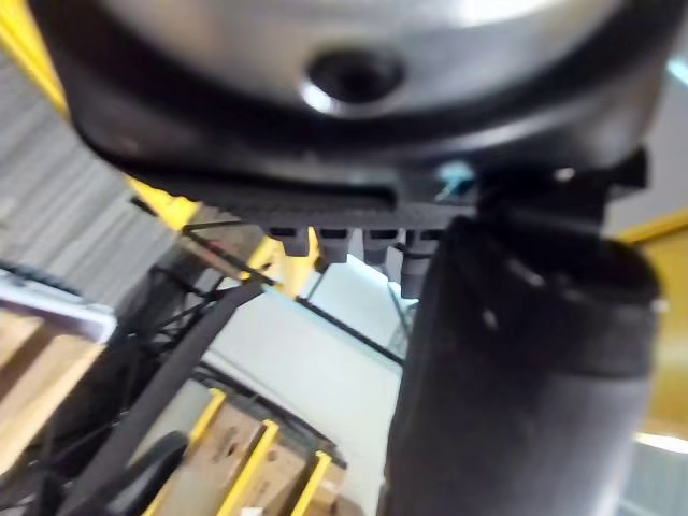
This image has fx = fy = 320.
depth at the spot at pixel (x=314, y=142) - 4.9 cm
greater camera distance (the spot at pixel (x=413, y=254), the spot at pixel (x=476, y=474)) - the spot at pixel (x=413, y=254)
range to the spot at pixel (x=530, y=294) - 4.4 cm
